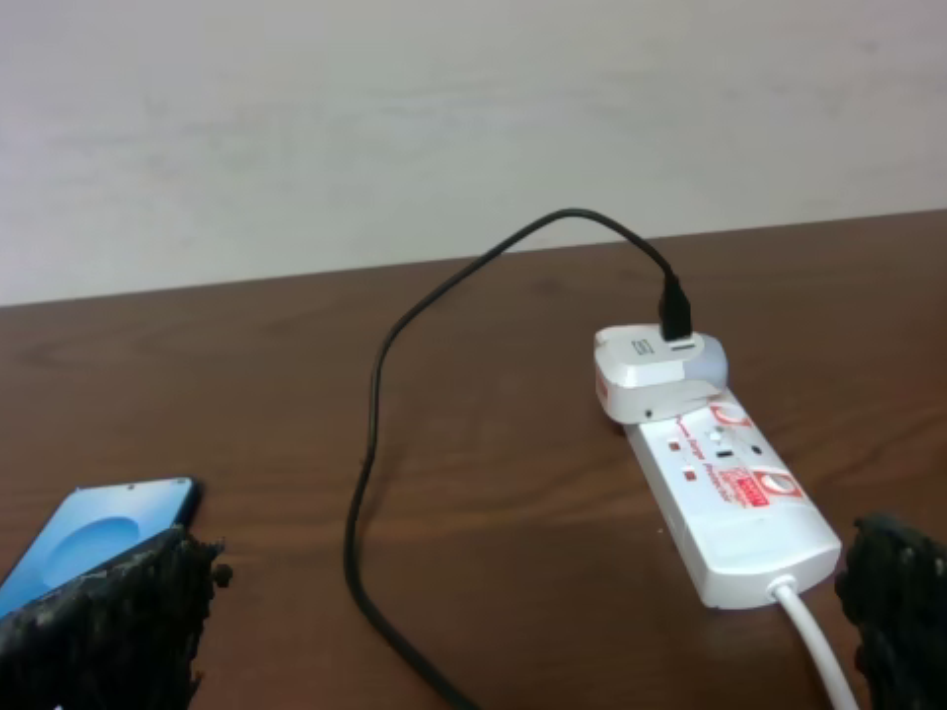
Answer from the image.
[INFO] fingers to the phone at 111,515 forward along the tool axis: 8 inches
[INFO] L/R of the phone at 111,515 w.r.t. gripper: left
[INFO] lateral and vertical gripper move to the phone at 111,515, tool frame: left: 8 inches; down: 6 inches
